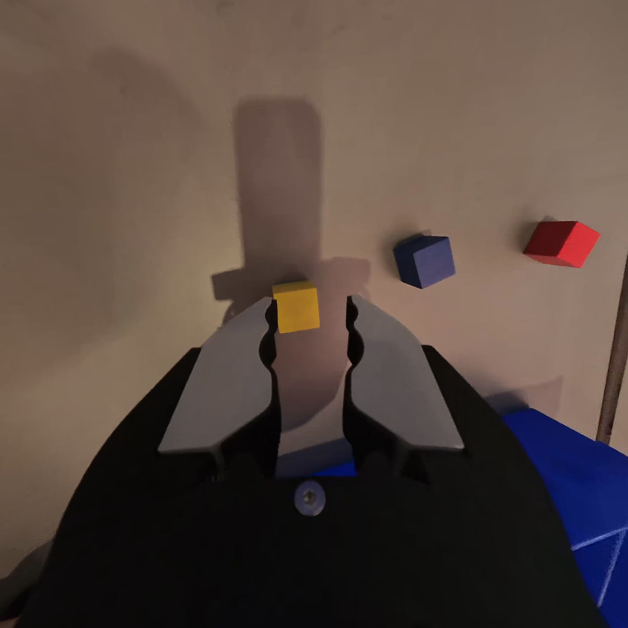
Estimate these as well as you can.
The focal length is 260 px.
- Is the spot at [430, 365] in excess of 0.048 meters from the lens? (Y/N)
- Y
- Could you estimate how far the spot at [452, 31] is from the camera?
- Approx. 0.150 meters
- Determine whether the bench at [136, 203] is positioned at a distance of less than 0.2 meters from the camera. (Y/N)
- Y
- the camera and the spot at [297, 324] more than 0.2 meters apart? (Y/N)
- N
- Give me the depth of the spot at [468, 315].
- Approx. 0.212 meters
